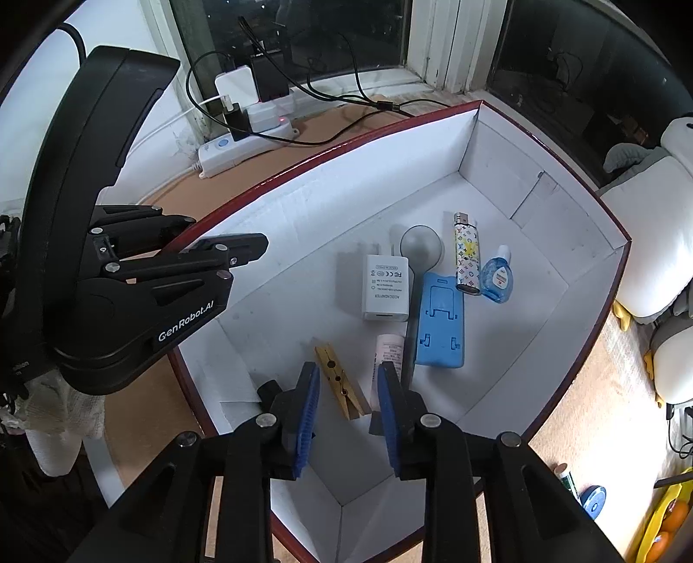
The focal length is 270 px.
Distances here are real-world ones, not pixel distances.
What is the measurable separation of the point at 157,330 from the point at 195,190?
27.8 cm

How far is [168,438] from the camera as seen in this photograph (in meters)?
0.175

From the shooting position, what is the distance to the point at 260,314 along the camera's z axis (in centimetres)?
21.4

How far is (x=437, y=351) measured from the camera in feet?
0.632

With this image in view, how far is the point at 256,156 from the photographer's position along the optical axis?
29.1cm

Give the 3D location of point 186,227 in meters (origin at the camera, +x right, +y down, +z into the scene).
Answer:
(-0.099, -0.045, 0.138)

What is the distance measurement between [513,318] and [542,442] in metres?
0.122

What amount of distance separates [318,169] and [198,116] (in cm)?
25.9

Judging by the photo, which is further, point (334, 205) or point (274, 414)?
point (334, 205)

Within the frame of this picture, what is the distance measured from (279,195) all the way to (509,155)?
0.219m

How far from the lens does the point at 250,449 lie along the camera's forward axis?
0.062 m

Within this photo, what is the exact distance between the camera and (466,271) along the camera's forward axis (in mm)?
209

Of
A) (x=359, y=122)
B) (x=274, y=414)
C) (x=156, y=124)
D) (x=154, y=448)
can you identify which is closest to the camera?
(x=274, y=414)

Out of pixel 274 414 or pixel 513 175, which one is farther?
pixel 513 175

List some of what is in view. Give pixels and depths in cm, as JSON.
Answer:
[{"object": "white charger", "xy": [386, 287], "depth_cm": 19.6}, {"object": "wooden clothespin", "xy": [340, 386], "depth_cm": 18.3}, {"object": "white box", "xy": [498, 143], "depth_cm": 19.9}]

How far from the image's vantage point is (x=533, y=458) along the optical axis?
2.02 inches

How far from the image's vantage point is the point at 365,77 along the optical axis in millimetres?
334

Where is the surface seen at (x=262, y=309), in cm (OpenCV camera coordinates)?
(-7.1, 0.8, 21.6)
